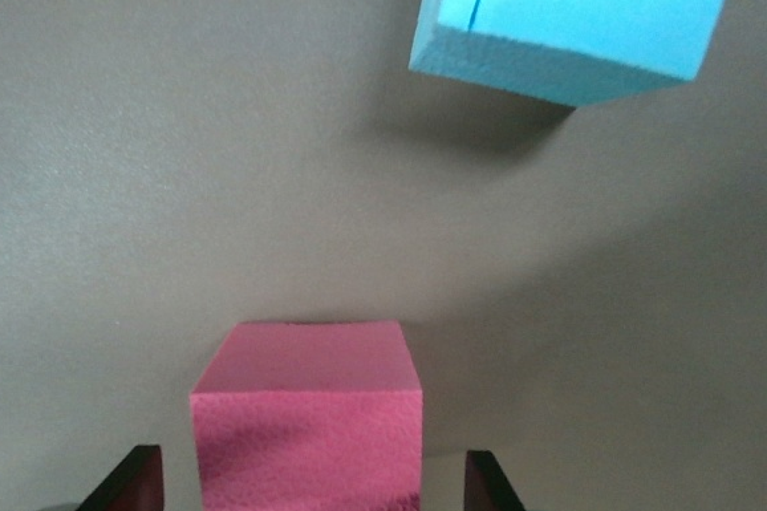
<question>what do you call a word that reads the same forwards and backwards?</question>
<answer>It's called a palindrome.</answer>
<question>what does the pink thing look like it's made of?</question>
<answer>It looks like it's made of foam.</answer>
<question>Please report the distance between the fingertips and the red block located at (308,449). In centimeters, please.</question>
<answer>approximately 3.4 centimetres</answer>
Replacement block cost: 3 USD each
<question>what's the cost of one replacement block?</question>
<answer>3 USD</answer>
<question>Determine how far the end effector tips are from the light blue block located at (575,25). In centimeters, please.</question>
<answer>approximately 14.2 centimetres</answer>
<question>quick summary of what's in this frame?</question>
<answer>A pink block sits between two dark gripper tips on a plain grey surface, with a light blue block at the top edge.</answer>
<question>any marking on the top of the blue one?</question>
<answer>Yes, there's a short dark line on it near the left side.</answer>
